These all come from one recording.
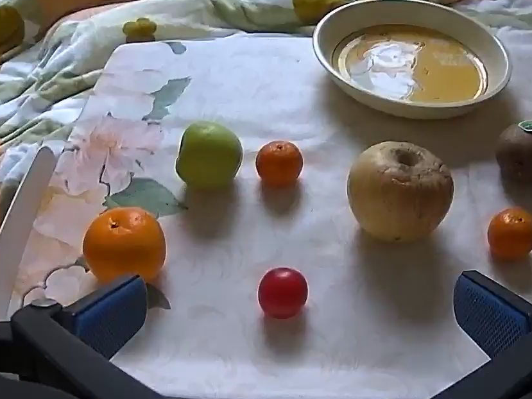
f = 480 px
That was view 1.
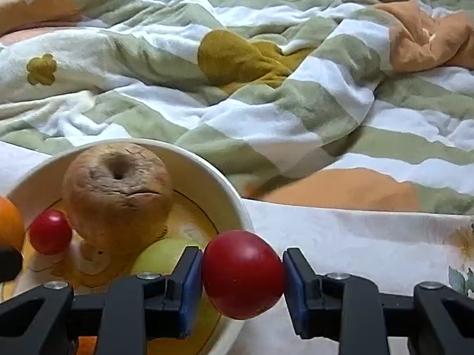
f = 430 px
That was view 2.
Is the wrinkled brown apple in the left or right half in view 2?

left

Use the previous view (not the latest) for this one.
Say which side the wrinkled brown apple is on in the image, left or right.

right

